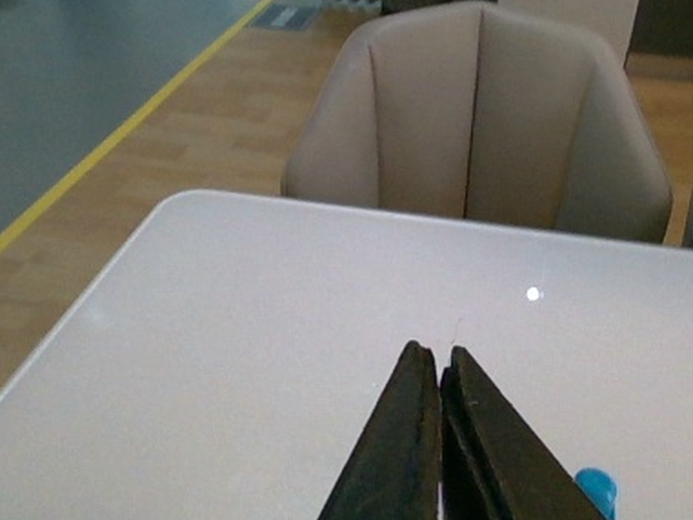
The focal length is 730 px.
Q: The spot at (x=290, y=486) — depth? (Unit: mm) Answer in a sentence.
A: The spot at (x=290, y=486) is at a depth of 523 millimeters.
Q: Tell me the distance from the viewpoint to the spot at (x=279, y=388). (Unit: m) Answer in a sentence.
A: The spot at (x=279, y=388) appears at a camera distance of 0.605 meters.
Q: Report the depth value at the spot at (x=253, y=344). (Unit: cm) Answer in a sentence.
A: Looking through the camera, the spot at (x=253, y=344) is about 65.0 centimeters away.
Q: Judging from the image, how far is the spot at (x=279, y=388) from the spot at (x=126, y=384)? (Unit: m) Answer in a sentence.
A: The vector from the spot at (x=279, y=388) to the spot at (x=126, y=384) has a length of 0.125 meters.
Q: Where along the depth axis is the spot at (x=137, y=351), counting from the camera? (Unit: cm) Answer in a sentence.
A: In this image, the depth of the spot at (x=137, y=351) is roughly 64.0 centimeters.
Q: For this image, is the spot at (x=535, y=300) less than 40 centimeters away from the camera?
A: No.
